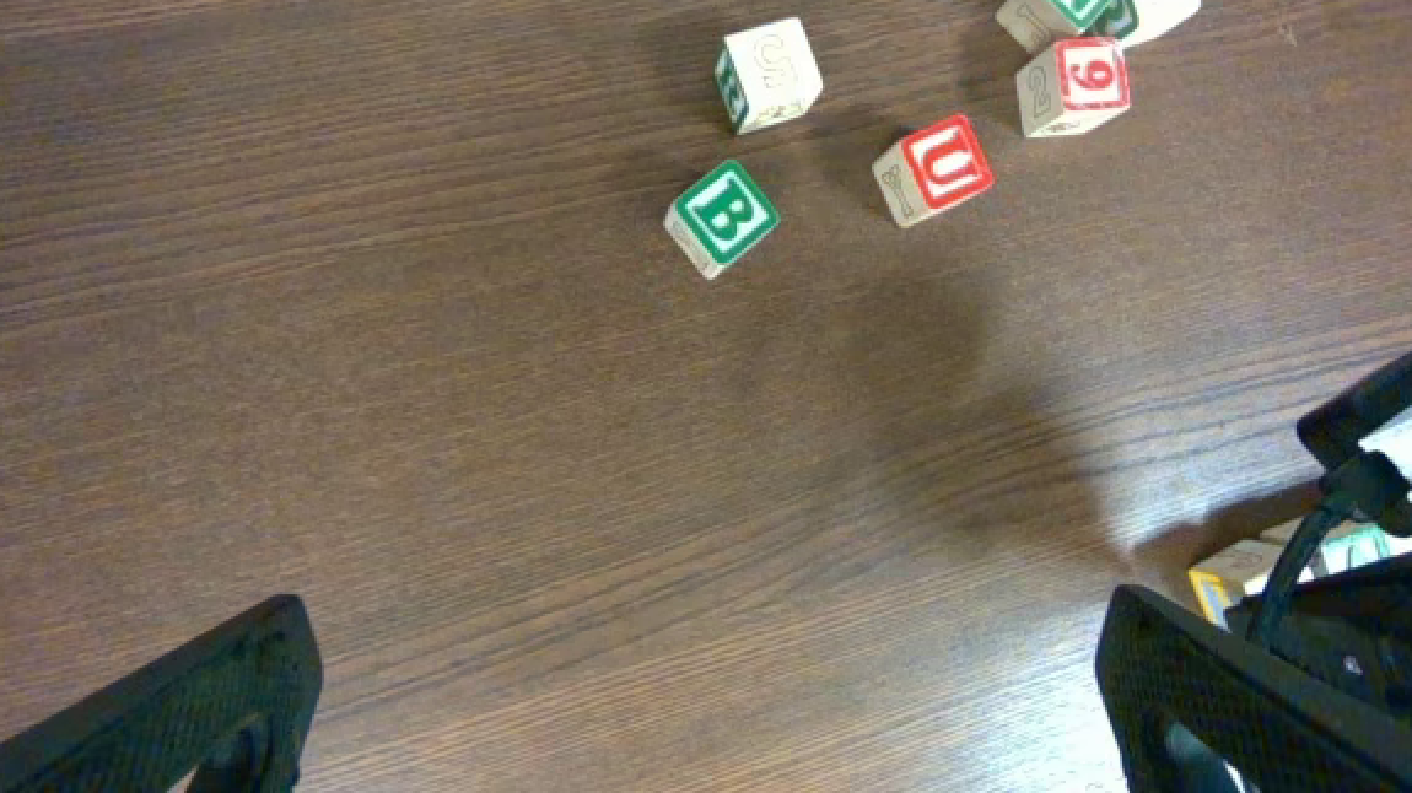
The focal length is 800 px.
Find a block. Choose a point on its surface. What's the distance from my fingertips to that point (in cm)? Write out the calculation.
Where the fingertips would meet: pixel (706, 635), depth ≈ 9.5 cm
Block: pixel (769, 72), depth ≈ 29.8 cm
Forward = object depth - fingertip depth = 29.8 - 9.5 = 20.3 cm
Right of the fingertips ≈ 2.2 cm
Down from the fingertips ≈ -13.9 cm
Distance = sqrt(forward^2 + right^2 + down^2) = sqrt(20.3^2 + 2.2^2 + (-13.9)^2) = 24.7 cm
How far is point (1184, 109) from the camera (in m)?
0.359
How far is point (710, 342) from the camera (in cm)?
31.7
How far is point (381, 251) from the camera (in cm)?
30.1
